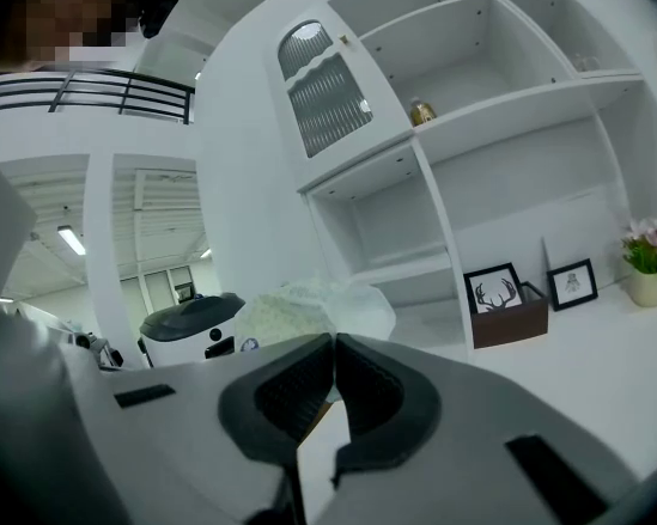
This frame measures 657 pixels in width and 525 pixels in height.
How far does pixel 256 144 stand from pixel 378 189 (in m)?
0.79

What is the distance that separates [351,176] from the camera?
0.38m

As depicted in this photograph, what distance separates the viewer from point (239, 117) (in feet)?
3.03

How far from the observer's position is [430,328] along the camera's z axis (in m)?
0.51

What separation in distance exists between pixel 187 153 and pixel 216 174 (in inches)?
25.12

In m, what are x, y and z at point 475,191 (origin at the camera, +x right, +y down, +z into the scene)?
(0.427, -0.200, 0.408)

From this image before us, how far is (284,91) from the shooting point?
39.0 cm

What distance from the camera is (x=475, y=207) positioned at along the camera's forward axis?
418 mm

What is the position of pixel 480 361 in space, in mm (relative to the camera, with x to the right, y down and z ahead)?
(339, 234, 308)

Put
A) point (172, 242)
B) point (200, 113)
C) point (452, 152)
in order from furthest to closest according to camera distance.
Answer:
point (172, 242)
point (200, 113)
point (452, 152)

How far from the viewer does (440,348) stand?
0.41 m

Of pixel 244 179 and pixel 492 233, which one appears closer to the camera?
pixel 492 233

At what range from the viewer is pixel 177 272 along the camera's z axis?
525.2 centimetres

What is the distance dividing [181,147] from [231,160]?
91.4 cm

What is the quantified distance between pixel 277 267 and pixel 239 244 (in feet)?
1.27

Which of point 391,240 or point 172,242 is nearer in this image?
point 391,240

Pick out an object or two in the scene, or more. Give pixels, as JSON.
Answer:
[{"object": "pack", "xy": [312, 303]}]

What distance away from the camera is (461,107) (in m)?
0.35
